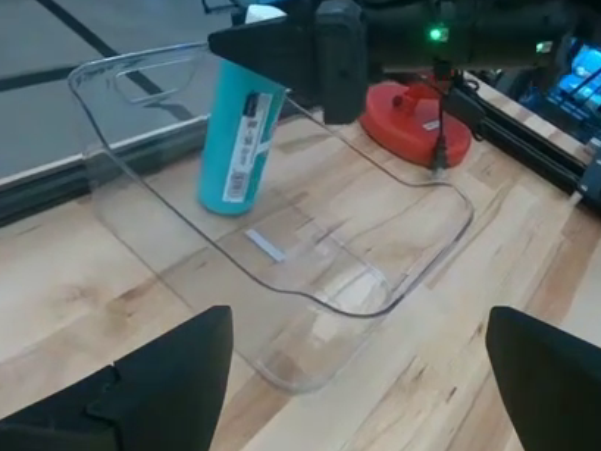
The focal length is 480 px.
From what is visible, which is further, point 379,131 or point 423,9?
point 379,131

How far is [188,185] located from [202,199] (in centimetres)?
3.0

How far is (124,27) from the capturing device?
93.96 inches

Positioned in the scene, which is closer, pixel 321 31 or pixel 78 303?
pixel 321 31

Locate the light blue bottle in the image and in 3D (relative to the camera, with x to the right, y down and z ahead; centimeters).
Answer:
[240,135], at (-4.3, -6.4, 34.5)

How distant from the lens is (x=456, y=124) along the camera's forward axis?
591 mm

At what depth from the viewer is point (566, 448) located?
0.08 m

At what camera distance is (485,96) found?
770mm

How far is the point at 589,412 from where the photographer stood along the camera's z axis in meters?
0.07

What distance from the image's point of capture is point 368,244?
0.44m

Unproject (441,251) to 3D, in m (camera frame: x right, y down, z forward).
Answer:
(0.138, 0.026, 0.458)

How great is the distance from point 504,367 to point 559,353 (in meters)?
0.02

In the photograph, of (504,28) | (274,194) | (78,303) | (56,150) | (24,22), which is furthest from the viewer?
(24,22)

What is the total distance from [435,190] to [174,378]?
0.50 m

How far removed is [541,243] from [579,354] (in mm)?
496

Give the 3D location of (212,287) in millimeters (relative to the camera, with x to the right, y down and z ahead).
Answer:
(-65, 46, 358)

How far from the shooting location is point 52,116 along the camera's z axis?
5.814ft

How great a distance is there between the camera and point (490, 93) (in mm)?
789
